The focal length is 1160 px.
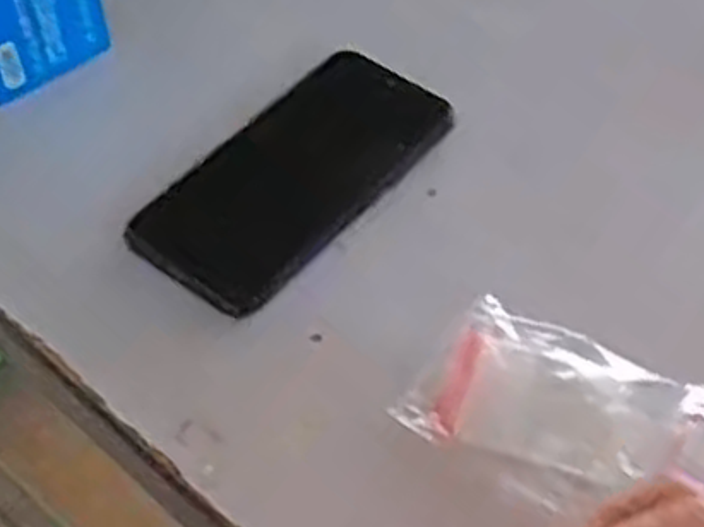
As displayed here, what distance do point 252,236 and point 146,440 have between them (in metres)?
0.11

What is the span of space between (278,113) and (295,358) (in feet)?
0.44

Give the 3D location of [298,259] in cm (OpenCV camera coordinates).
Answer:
(-2.4, -0.2, 51.4)

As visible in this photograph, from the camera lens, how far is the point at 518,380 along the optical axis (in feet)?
1.54

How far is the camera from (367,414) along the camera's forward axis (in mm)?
469

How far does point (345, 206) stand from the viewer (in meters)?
0.53

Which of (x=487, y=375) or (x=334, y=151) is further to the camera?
(x=334, y=151)

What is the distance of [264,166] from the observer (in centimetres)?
54.0

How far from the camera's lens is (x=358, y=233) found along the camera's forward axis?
0.53 m

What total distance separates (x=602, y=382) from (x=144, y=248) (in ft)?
0.68

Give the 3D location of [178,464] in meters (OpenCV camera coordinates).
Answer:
(-0.068, 0.079, 0.458)

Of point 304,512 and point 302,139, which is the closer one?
point 304,512

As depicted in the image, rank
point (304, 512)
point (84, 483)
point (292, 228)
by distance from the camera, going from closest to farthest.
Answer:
point (304, 512) < point (292, 228) < point (84, 483)

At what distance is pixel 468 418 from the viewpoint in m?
0.46

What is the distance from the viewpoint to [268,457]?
18.13 inches

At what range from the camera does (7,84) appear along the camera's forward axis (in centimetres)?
58.6

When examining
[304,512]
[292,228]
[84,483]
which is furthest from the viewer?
[84,483]

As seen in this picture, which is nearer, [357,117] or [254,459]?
[254,459]

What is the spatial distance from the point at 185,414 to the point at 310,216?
0.11 metres

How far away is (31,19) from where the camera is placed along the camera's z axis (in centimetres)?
57.4

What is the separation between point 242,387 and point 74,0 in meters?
0.23

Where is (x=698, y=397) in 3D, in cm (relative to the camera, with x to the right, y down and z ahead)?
(13.6, 5.3, 45.3)

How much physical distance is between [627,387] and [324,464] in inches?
5.01
